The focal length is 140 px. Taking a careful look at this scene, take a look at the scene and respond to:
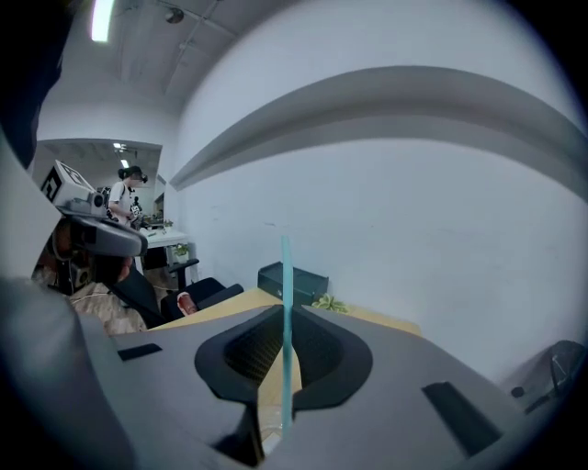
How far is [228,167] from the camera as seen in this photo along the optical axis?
0.847 metres

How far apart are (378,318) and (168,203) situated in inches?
128.21

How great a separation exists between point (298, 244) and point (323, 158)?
1.182ft

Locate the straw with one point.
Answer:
[286,304]

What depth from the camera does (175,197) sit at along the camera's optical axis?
6.181 feet

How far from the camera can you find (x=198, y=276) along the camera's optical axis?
4.703ft

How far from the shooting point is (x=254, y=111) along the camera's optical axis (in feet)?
1.490

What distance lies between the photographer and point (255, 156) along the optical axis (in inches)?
26.85

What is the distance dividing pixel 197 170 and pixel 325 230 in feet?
4.790

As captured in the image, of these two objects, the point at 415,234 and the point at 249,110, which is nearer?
the point at 415,234

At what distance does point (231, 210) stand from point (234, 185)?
0.534 feet

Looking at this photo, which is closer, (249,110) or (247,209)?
(249,110)

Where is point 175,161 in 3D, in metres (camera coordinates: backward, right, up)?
(-1.333, -1.534, 0.958)

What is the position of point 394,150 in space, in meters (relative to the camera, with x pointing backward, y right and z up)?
(-0.337, 0.313, 0.266)

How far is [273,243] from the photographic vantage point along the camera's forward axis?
66.6 centimetres

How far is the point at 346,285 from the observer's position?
0.477 metres

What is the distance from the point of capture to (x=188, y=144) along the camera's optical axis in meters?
0.968

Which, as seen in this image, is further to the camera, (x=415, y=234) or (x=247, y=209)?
(x=247, y=209)
